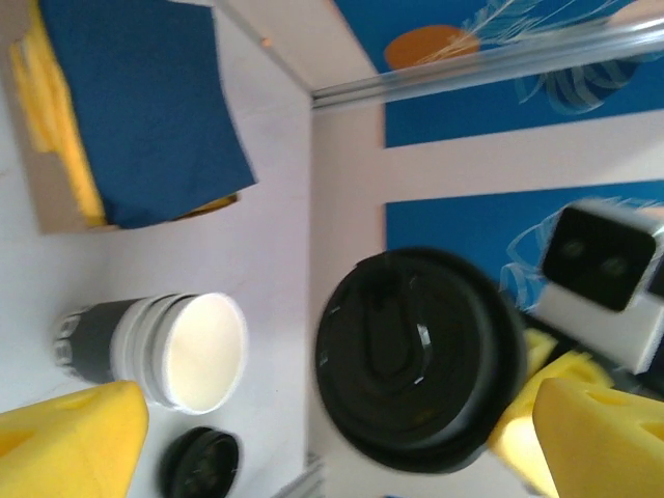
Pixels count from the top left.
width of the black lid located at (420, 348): 0.076 m
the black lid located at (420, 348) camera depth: 0.148 m
